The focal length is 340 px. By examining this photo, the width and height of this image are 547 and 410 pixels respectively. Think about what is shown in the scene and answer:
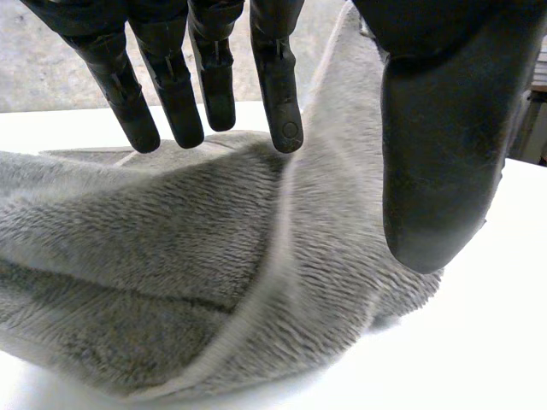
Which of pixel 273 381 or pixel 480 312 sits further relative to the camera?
pixel 480 312

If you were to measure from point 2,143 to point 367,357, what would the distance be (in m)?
0.54

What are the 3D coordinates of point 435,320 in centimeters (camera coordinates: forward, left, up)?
(17.0, -8.2, -5.8)

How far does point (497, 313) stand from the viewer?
6.98 inches

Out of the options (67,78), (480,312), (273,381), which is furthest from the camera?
(67,78)

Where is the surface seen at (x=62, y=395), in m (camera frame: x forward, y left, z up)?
(0.128, 0.082, -0.073)

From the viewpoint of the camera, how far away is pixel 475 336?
16.3 centimetres

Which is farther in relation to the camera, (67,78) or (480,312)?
(67,78)

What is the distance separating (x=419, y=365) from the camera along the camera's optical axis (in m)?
0.15

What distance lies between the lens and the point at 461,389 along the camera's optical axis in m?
0.14

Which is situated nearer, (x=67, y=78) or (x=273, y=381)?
(x=273, y=381)

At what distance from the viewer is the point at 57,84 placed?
0.62 metres

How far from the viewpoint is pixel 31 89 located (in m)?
0.60

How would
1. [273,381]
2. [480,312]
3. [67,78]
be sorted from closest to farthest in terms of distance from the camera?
1. [273,381]
2. [480,312]
3. [67,78]

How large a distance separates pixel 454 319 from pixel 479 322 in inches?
0.49

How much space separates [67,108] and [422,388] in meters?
0.74

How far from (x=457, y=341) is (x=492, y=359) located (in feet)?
0.05

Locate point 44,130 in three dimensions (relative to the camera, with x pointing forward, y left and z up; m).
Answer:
(0.527, 0.364, 0.123)

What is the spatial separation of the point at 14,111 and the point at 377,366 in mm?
717

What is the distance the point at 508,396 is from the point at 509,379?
0.01 m

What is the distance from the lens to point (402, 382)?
0.14 meters

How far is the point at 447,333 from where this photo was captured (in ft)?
0.54

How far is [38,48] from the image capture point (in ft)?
1.92
